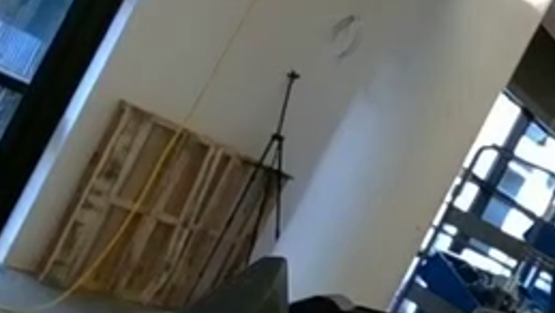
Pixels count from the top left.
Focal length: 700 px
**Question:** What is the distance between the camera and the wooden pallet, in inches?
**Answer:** 141.3 inches.

